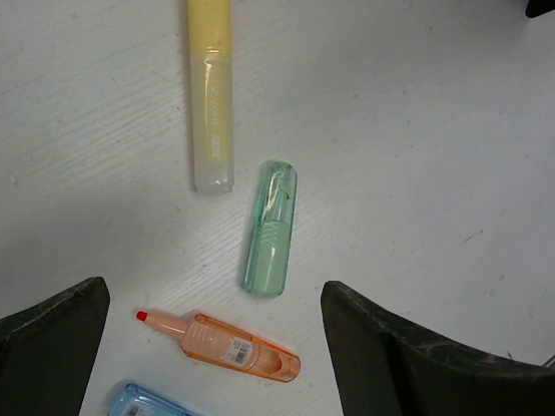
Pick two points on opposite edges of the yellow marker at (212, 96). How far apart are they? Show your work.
Real size ≈ 2.3 cm
Edge pixels: (193, 96), (232, 96)
Apparent size = 232 - 193 = 39 px
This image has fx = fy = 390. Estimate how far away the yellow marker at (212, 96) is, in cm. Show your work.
Depth = focal length × real size / apparent size = 390 × 2.3 / 39 = 23.0 cm
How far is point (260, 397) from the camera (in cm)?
27.2
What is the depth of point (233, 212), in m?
0.247
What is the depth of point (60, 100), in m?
0.209
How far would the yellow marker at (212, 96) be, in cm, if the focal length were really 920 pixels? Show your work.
Depth = focal length × real size / apparent size = 920 × 2.3 / 39 = 54.3 cm
